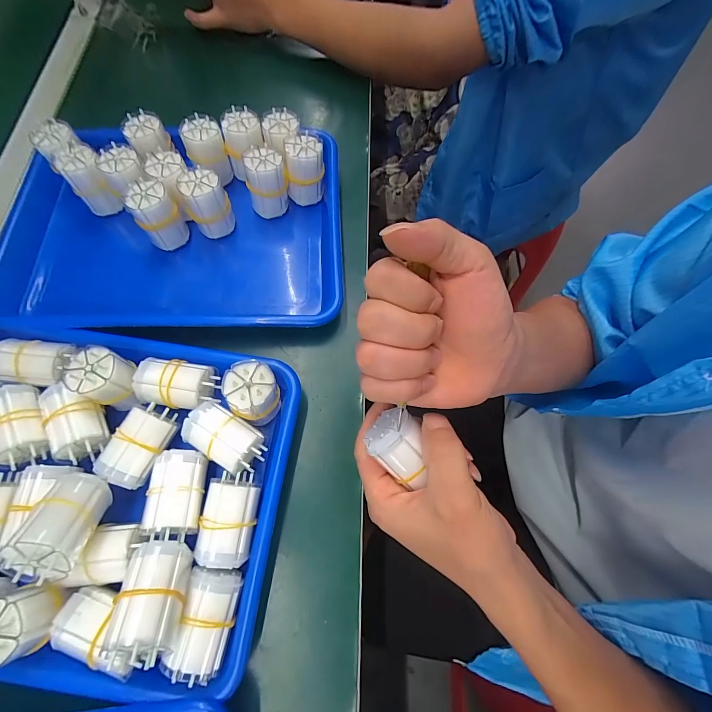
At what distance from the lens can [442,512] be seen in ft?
0.64

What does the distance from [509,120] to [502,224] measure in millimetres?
178

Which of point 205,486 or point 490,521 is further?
point 205,486

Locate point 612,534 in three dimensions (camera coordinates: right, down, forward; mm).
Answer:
(225, 158, 303)

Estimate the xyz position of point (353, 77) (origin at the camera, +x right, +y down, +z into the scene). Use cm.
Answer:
(-0.4, -37.8, 48.8)

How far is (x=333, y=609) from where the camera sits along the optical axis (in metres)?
0.26

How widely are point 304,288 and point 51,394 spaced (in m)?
0.23

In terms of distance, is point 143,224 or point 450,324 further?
point 143,224

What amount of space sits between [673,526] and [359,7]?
2.033ft

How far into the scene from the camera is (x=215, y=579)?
229 millimetres

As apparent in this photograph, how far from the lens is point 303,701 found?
23.4 cm

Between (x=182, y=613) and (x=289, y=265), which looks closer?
(x=182, y=613)

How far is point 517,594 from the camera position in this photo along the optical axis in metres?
0.20

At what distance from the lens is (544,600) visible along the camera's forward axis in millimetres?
214

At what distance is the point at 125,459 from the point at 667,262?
438 mm

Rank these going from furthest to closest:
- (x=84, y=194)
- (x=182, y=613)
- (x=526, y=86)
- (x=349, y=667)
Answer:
(x=526, y=86)
(x=84, y=194)
(x=349, y=667)
(x=182, y=613)

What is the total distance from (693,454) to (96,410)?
457mm

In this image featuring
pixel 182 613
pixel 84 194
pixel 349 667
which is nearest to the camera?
pixel 182 613

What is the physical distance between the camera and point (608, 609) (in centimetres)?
26.0

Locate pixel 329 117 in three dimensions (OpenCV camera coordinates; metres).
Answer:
(-0.035, -0.308, 0.460)

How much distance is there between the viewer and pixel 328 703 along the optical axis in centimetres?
23.5

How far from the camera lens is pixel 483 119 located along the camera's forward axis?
537 mm

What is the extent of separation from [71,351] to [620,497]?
1.556ft
